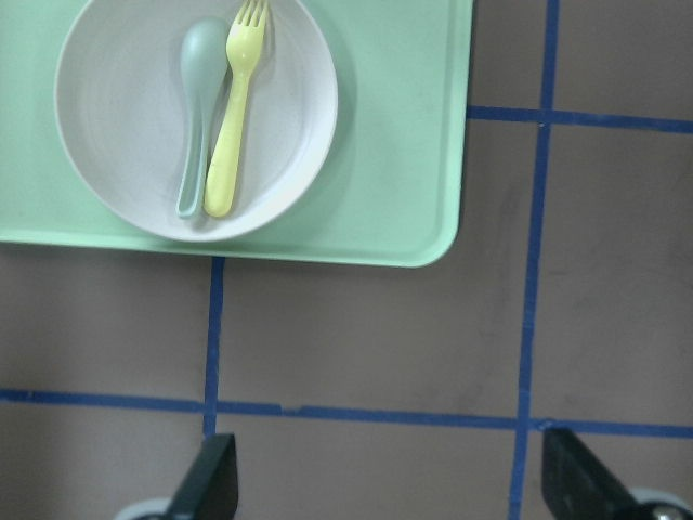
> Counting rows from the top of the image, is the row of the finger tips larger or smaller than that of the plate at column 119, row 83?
Larger.
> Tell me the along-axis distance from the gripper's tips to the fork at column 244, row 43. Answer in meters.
0.221 meters.
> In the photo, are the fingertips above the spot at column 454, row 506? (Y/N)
Y.
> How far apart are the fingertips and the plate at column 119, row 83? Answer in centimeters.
33.7 centimeters.
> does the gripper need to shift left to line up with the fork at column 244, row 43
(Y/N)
Y.
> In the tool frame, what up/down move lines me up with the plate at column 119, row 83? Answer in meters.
Up by 0.166 meters.
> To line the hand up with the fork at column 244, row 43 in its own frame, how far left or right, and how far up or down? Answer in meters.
Left by 0.089 meters, then up by 0.192 meters.
